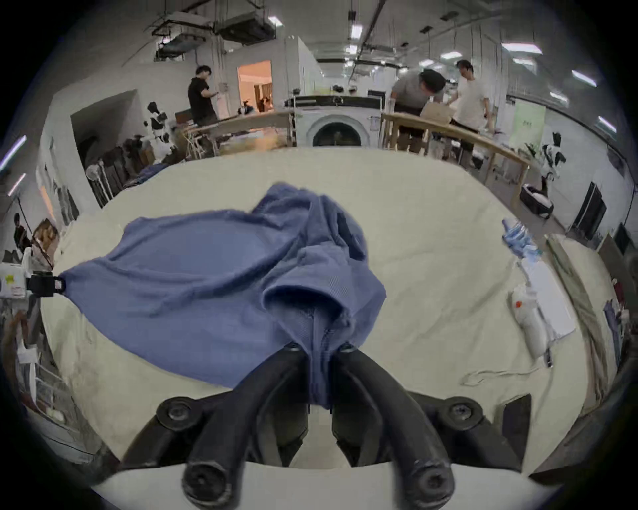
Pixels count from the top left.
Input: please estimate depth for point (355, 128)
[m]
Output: 1.082 m or so.
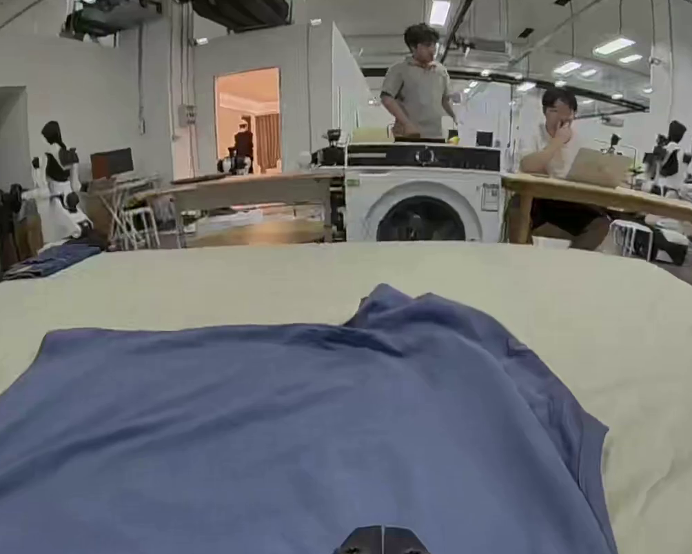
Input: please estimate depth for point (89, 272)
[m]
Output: 0.912 m or so.
